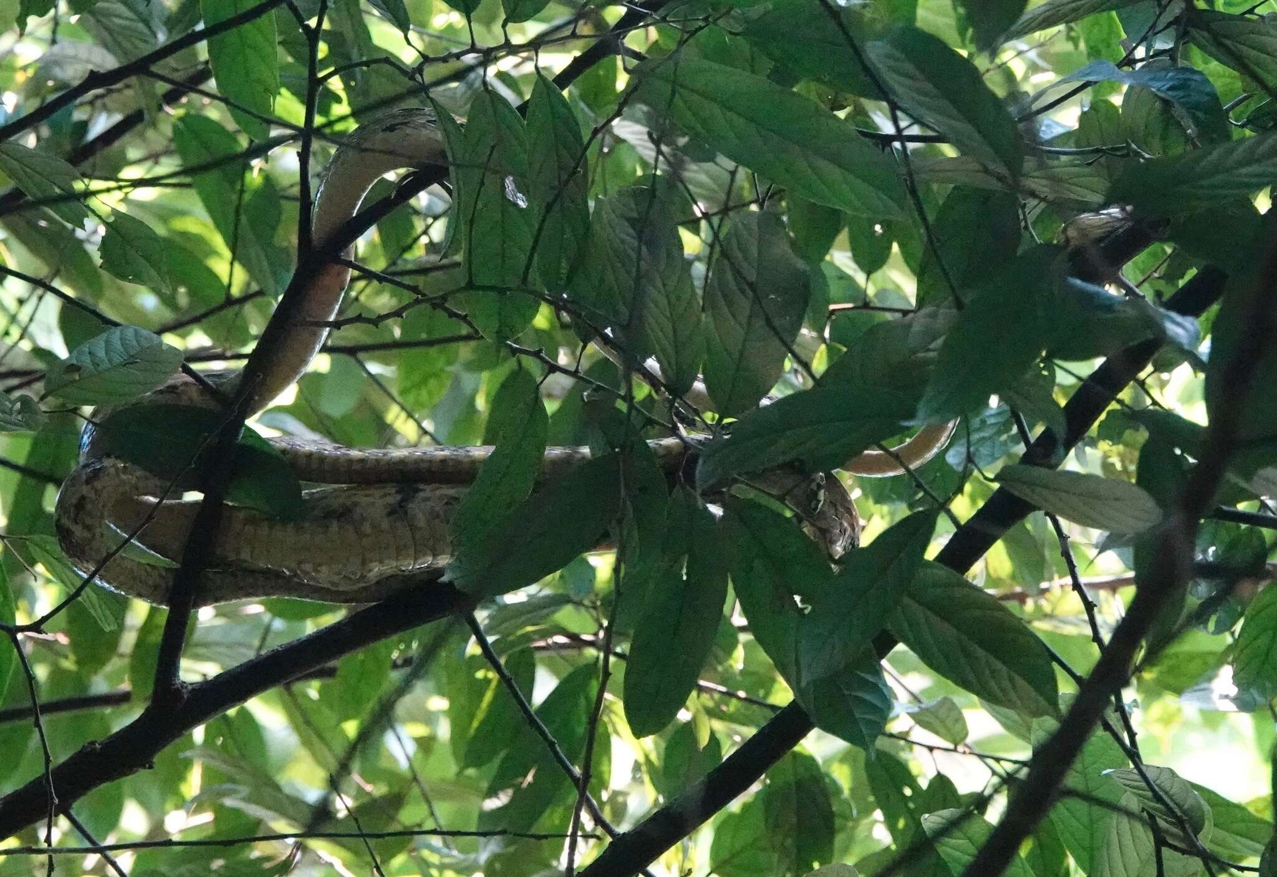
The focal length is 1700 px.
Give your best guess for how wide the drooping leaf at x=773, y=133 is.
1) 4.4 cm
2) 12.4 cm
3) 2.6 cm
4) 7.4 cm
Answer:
1
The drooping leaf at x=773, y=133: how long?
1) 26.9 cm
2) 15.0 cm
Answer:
2
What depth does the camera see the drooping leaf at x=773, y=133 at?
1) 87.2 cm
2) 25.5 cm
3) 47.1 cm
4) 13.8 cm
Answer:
1
